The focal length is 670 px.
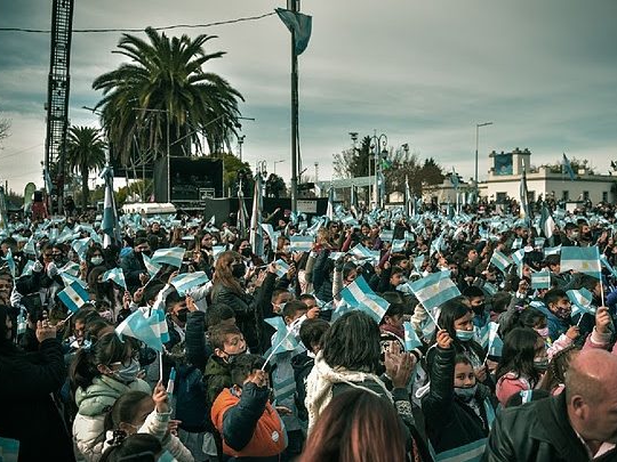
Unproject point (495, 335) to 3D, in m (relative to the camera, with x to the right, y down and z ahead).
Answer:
(1.49, 0.84, 5.34)

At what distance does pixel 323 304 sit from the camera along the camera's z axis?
7510 mm

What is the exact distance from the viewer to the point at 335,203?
111 ft

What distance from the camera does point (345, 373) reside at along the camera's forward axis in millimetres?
3161

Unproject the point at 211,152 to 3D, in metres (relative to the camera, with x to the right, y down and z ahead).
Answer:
(-5.77, -4.72, 40.50)

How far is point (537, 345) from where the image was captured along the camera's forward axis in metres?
4.33

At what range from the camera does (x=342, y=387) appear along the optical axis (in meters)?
3.11

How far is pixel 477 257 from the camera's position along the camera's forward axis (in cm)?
1126

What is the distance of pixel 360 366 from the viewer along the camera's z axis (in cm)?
320

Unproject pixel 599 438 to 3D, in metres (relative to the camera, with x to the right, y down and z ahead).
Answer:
(1.06, 0.76, 2.44)

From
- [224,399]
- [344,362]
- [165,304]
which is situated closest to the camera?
[344,362]

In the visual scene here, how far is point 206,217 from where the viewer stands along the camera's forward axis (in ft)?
90.2

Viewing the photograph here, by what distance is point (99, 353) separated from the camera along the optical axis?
415 centimetres

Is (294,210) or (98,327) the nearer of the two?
(98,327)

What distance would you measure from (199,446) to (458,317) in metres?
1.98

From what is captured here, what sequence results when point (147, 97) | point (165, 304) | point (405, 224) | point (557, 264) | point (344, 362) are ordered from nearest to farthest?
point (344, 362) < point (165, 304) < point (557, 264) < point (405, 224) < point (147, 97)

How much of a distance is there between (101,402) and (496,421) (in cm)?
226

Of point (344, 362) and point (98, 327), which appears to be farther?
point (98, 327)

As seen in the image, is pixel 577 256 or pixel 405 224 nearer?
pixel 577 256

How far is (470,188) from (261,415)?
71039 mm

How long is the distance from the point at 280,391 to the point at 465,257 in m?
7.73

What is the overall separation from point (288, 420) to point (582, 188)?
259ft

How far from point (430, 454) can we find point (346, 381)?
0.50 meters
